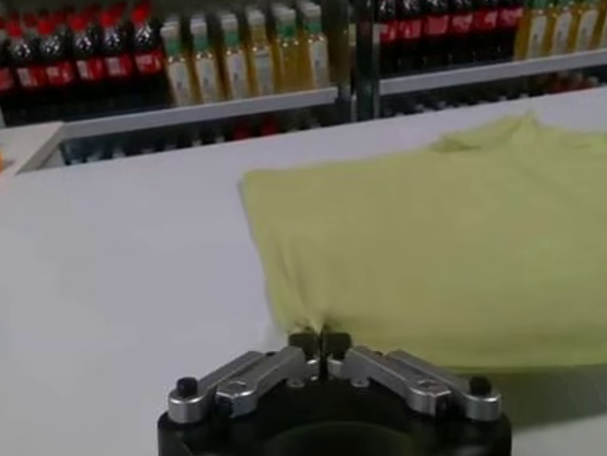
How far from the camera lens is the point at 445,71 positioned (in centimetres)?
122.3

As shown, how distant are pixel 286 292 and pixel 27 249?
306 millimetres

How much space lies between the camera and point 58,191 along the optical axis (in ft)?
1.923

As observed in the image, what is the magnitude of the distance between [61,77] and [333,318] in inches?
40.81

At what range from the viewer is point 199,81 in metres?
1.125

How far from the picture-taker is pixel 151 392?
0.977ft

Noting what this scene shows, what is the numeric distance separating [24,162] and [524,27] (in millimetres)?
1275

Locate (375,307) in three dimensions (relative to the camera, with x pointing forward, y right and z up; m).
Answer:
(0.337, 0.054, -0.060)

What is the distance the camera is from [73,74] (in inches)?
41.64

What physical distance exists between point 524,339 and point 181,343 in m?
0.243

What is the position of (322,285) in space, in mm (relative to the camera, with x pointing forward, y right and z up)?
(367, 16, -48)

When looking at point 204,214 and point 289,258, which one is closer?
point 289,258

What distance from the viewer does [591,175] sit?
50.9 centimetres

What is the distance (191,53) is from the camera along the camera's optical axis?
111.4 cm

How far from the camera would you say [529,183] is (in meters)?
0.502

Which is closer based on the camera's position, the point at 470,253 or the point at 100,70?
the point at 470,253

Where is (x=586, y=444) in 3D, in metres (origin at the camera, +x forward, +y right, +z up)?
(0.245, 0.155, -0.119)

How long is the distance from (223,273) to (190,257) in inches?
1.92

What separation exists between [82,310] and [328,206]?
0.263 m

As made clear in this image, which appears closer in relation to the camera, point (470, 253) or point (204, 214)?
point (470, 253)

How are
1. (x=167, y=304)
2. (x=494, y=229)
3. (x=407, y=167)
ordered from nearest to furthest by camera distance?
(x=167, y=304) → (x=494, y=229) → (x=407, y=167)

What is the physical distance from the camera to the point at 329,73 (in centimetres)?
118.6

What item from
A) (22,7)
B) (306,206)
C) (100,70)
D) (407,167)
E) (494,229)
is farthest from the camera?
(22,7)
